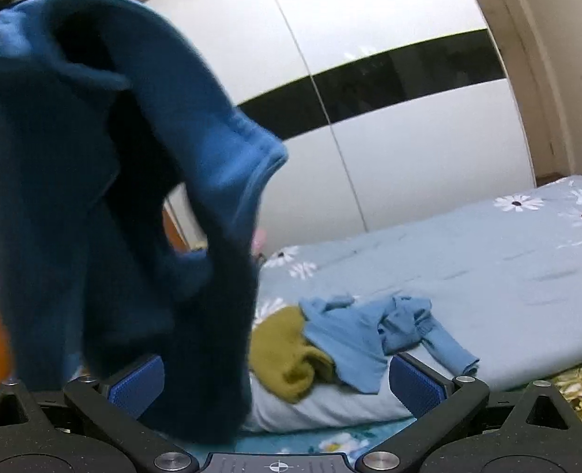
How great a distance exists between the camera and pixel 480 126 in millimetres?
1602

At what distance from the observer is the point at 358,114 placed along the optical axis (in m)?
1.734

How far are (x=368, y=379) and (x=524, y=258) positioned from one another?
1.887ft

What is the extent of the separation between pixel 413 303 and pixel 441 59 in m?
1.445

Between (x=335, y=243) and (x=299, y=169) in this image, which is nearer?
(x=335, y=243)

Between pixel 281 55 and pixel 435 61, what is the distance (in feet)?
2.633

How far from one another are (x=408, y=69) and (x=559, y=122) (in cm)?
209.7

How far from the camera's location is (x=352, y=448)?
54.7 centimetres

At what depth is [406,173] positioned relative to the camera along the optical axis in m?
1.767

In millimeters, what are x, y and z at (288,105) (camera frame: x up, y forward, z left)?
(703, 1791, 10)

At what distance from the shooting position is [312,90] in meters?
1.746

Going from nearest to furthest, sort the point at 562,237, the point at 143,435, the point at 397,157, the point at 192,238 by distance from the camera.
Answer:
the point at 143,435
the point at 562,237
the point at 397,157
the point at 192,238

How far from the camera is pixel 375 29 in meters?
1.578

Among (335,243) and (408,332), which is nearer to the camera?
(408,332)

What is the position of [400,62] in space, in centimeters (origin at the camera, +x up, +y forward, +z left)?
(91.5, 160.8, -56.2)

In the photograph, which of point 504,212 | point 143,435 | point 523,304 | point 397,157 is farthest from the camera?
point 397,157

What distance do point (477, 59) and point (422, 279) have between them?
134.0 centimetres

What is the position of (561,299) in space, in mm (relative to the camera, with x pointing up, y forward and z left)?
(-114, 586, -586)

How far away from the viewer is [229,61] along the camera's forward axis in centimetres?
177.4

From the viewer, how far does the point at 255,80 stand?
1781 mm

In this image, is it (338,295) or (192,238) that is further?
(192,238)

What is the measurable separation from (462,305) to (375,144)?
3.940 ft

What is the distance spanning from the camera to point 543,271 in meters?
0.702
